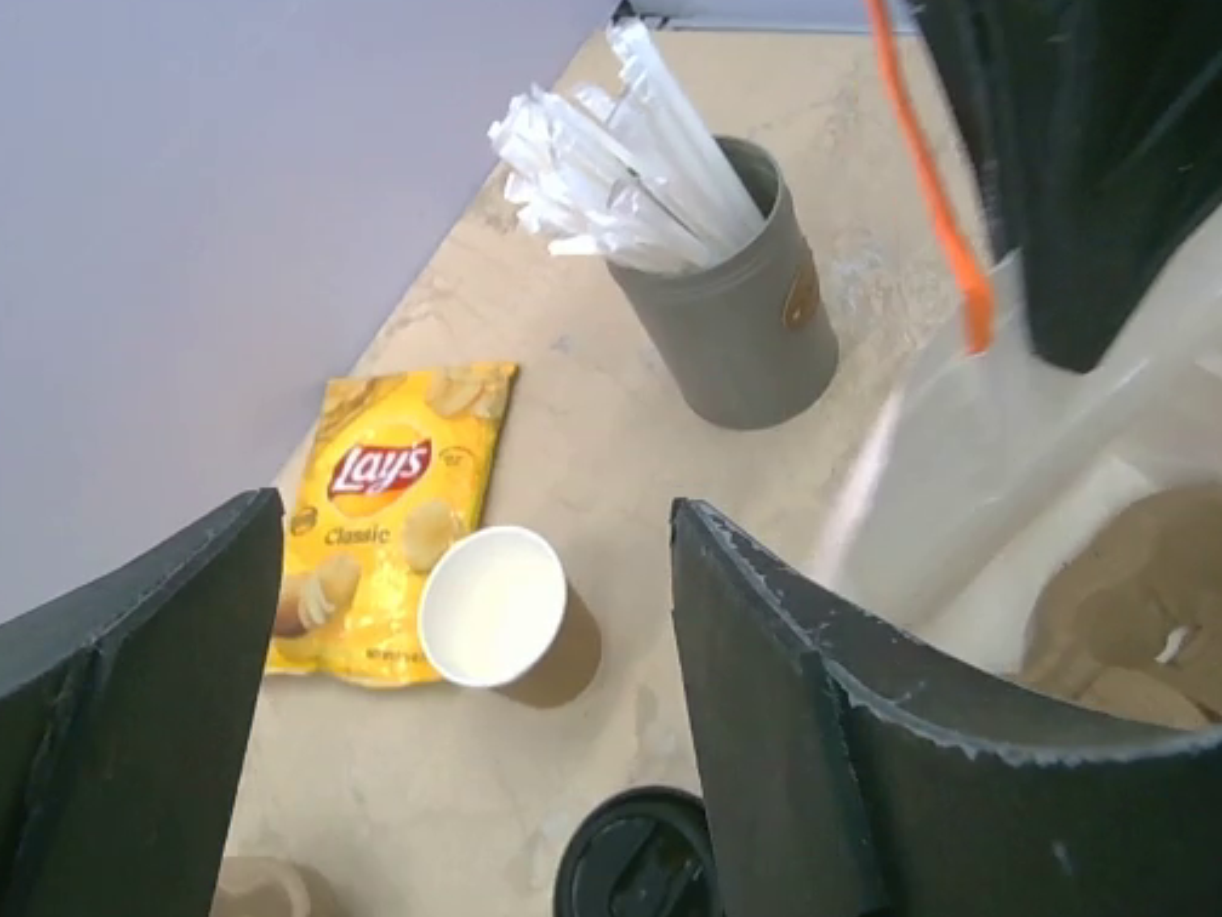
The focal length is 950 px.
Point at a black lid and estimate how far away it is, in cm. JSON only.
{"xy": [636, 874], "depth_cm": 38.9}
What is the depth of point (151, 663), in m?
0.093
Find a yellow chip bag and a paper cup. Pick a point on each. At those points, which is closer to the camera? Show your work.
Yellow chip bag: pixel (393, 486), depth ≈ 66.7 cm
Paper cup: pixel (505, 629), depth ≈ 49.7 cm
Comparison: 49.7 < 66.7
Closer to the camera: paper cup
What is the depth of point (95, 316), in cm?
62.7
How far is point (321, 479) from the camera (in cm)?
70.6
